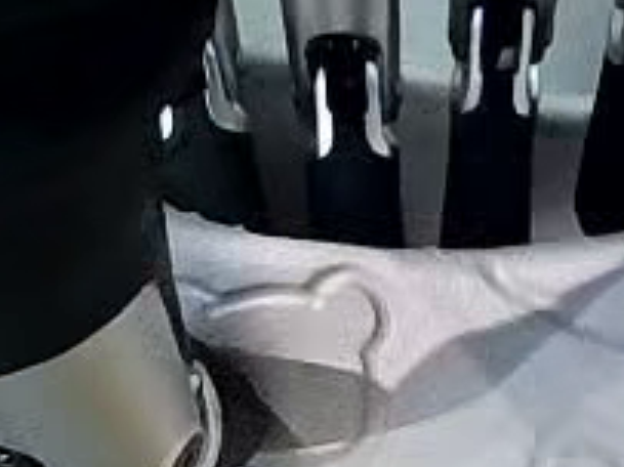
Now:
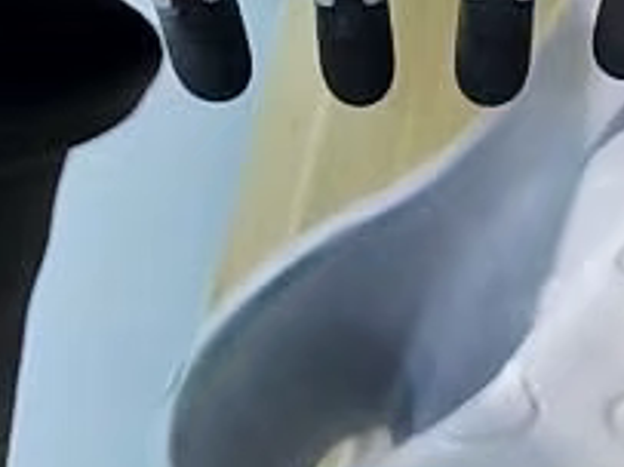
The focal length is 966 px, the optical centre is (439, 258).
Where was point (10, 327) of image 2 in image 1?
on the gripper
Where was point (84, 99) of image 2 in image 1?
on the gripper
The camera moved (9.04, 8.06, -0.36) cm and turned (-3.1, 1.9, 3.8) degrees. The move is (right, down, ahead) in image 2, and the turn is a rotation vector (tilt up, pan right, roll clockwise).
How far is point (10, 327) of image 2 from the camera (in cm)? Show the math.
In image 1: it moves with the camera, so can't triangulate
Estimated depth ≈ 6.6 cm
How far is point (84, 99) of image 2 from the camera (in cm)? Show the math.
In image 1: it moves with the camera, so can't triangulate
Estimated depth ≈ 5.8 cm
